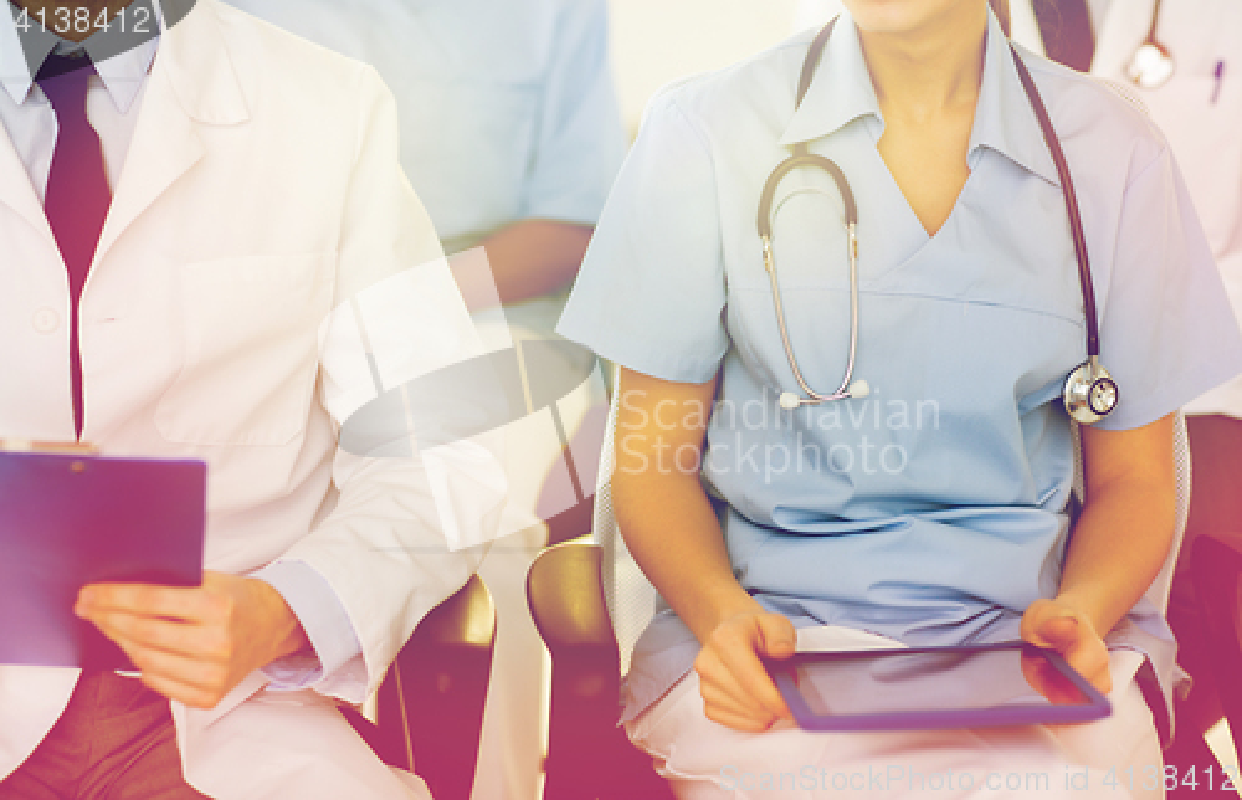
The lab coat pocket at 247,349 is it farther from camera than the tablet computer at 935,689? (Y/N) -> Y.
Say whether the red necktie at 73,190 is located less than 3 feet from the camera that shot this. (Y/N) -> N.
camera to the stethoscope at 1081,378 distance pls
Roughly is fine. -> 4 feet.
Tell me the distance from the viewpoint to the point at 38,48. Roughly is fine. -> 4 feet.
